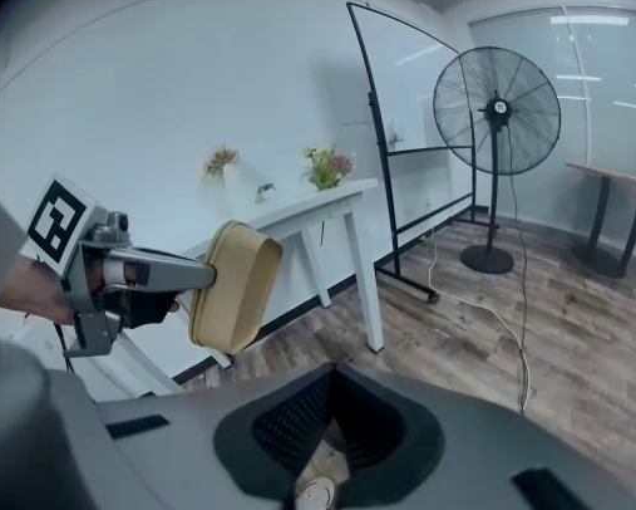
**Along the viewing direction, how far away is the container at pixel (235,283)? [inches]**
7.7 in

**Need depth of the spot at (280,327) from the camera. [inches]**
46.5 in

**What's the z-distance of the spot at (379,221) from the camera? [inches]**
53.0 in

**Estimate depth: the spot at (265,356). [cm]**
100.0 cm

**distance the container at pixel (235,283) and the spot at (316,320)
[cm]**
102.9 cm

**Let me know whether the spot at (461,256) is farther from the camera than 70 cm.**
yes

